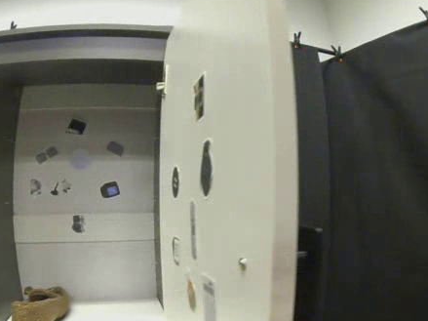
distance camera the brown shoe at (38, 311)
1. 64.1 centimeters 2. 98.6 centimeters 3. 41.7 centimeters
3
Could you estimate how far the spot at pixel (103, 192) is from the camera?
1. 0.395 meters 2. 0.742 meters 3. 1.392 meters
2
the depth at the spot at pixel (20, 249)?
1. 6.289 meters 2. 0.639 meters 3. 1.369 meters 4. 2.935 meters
2
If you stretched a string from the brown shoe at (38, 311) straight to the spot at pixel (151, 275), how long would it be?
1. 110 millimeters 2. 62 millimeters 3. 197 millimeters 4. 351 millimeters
4
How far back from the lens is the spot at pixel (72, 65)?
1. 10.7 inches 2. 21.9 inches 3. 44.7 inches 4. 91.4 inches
2
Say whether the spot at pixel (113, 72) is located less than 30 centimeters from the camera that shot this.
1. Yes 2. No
2
